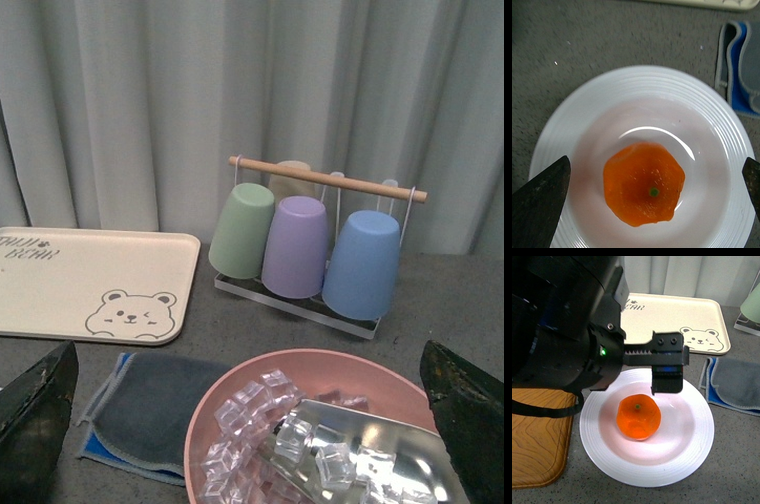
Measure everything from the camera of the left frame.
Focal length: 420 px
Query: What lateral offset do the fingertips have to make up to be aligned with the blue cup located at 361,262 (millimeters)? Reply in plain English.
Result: The left/right gap between the gripper fingers and the blue cup located at 361,262 measures 154 mm right.
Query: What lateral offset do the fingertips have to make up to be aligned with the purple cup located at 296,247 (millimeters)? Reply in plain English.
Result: The left/right gap between the gripper fingers and the purple cup located at 296,247 measures 93 mm right.
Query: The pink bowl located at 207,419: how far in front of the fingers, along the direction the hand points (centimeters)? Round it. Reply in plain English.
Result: The gripper's remaining advance to be level with the pink bowl located at 207,419 is 14 cm.
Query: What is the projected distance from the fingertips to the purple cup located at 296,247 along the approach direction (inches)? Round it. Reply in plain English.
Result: The forward offset of the purple cup located at 296,247 from the gripper's fingertips along the gripper's pointing direction is 13 in.
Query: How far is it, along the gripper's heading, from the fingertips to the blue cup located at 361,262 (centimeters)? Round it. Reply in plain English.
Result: Moving straight along its axis, the tool tip reaches the level of the blue cup located at 361,262 after 30 cm.
